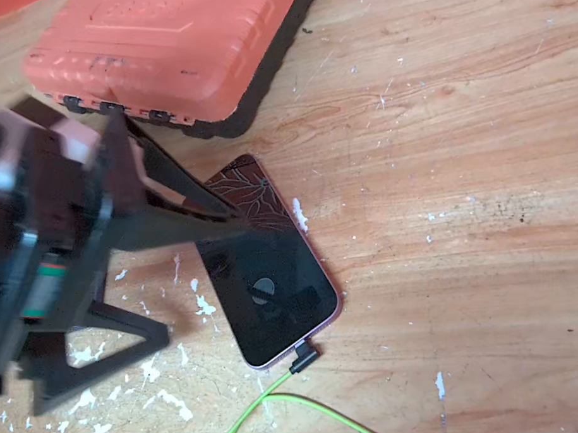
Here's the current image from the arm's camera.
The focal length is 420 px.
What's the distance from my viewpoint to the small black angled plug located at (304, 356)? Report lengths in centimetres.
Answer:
25.4 centimetres.
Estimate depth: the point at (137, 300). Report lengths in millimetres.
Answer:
328 millimetres.
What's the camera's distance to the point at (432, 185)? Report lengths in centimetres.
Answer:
27.5 centimetres.
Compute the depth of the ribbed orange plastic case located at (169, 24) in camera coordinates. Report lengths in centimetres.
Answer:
37.1 centimetres.
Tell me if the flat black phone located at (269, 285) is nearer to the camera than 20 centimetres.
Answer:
No.
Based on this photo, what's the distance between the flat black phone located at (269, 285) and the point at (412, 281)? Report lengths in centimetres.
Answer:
9.2 centimetres.
